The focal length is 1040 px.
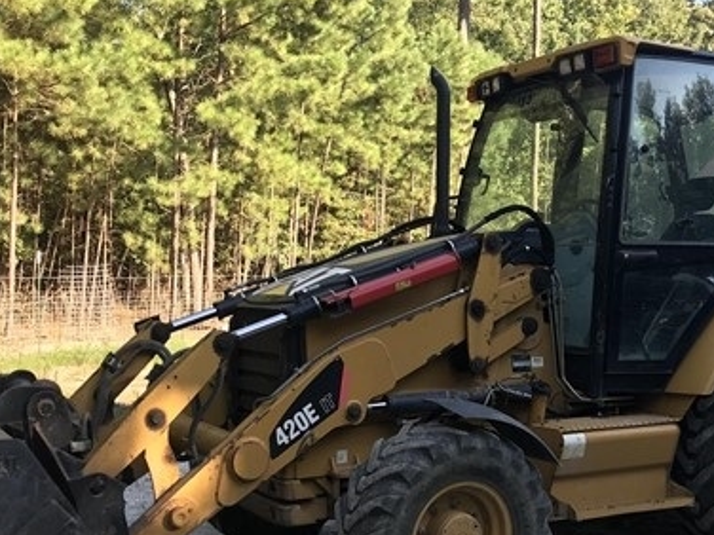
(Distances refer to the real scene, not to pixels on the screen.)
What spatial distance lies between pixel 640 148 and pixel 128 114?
1420 cm

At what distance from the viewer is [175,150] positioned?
20.5m

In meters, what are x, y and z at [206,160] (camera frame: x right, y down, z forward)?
(-3.07, -2.18, 21.82)

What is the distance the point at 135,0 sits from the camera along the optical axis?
1893 centimetres

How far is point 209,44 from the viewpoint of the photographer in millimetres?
21248

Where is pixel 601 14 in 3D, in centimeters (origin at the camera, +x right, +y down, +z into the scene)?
(999, -1037, 4277)

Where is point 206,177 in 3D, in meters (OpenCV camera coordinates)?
(-2.91, -1.73, 20.65)

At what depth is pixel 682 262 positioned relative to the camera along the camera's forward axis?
529cm

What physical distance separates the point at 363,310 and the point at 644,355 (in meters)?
1.53

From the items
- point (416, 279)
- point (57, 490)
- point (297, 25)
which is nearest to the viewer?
point (57, 490)

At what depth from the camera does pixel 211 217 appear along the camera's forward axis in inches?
857

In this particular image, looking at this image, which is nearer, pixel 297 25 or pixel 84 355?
pixel 84 355

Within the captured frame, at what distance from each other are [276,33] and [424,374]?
1733cm

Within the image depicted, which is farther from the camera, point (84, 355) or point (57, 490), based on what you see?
point (84, 355)

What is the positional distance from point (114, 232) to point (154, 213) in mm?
1905

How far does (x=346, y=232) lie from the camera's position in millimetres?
30141

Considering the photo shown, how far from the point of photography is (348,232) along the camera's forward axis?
99.0 ft

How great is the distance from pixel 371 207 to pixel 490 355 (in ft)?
83.6

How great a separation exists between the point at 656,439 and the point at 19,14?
1385 cm

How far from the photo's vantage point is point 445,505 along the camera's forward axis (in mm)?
4331

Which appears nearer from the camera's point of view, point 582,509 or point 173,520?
point 173,520

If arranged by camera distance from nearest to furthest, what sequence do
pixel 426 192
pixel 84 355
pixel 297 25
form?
pixel 84 355
pixel 297 25
pixel 426 192

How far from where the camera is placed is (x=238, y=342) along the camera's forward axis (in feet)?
14.7
